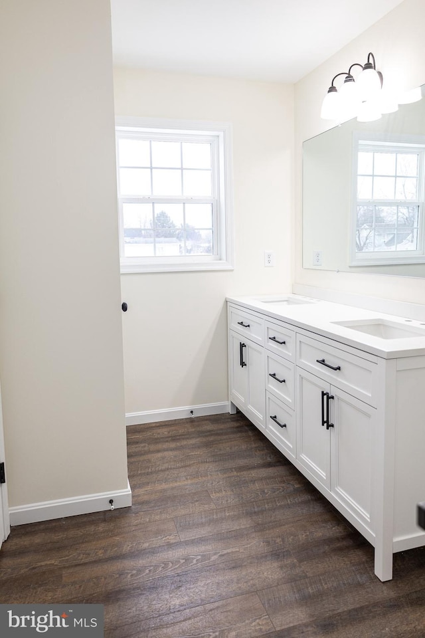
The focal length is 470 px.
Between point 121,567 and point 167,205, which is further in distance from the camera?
point 167,205

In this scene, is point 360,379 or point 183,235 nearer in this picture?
point 360,379

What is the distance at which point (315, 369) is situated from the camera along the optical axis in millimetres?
2203

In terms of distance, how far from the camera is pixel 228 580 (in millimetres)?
1772

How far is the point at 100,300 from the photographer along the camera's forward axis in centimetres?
221

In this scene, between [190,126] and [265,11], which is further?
[190,126]

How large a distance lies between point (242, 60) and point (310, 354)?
6.64 ft

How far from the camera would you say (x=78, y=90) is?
2.07 m

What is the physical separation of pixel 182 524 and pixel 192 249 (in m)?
2.00

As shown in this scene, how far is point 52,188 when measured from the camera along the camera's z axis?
2.09m

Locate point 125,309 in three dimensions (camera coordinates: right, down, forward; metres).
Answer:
(-0.48, -0.05, 2.57)

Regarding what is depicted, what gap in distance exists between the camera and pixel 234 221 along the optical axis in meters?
3.46

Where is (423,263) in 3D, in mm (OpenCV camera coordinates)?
(1023, -269, 2293)

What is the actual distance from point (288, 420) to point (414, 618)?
43.5 inches

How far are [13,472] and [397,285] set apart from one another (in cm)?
213

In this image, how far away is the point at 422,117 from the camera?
226cm

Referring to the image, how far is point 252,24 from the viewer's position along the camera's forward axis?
2.59 metres

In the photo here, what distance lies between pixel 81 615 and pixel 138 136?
9.33 feet

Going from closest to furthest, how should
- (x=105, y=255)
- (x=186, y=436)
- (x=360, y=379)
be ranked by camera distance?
(x=360, y=379)
(x=105, y=255)
(x=186, y=436)

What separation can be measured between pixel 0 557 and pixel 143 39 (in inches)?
108

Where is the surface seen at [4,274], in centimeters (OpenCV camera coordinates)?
(-91, -19, 206)

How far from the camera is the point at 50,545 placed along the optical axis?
2023 mm

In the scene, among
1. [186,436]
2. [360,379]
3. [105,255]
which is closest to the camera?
[360,379]
